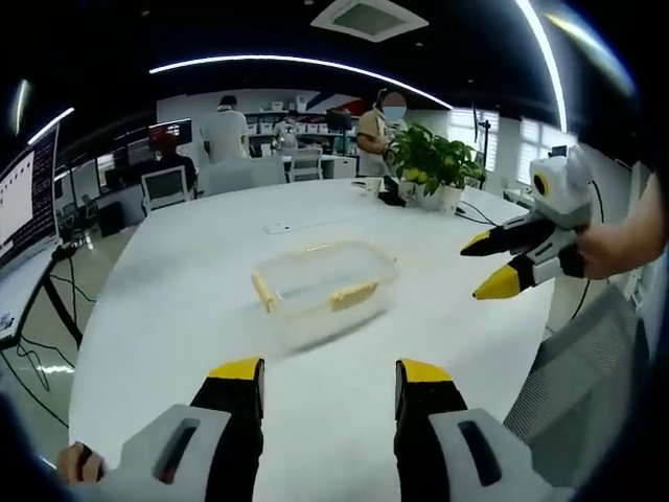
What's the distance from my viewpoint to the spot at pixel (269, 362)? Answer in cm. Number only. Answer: 22.8
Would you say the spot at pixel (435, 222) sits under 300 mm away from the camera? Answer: No.
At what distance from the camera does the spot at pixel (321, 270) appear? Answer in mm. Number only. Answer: 349
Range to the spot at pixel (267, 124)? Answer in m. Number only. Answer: 4.514
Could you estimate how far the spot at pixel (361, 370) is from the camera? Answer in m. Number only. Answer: 0.223
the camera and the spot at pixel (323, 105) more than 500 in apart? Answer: No.
